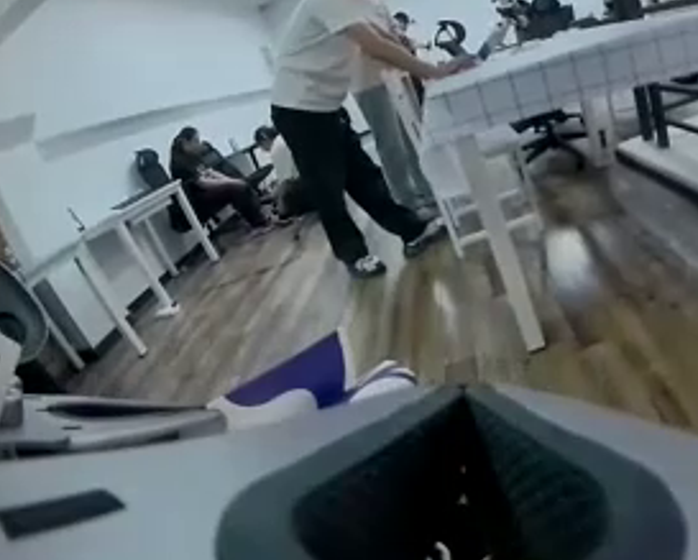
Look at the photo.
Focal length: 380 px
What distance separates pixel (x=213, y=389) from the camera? About 170 cm.
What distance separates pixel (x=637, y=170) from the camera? About 151 cm.
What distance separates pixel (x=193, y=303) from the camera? About 279 cm.
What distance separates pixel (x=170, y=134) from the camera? About 388 cm.
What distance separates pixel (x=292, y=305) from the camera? About 205 cm.
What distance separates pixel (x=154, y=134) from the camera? About 369 cm.
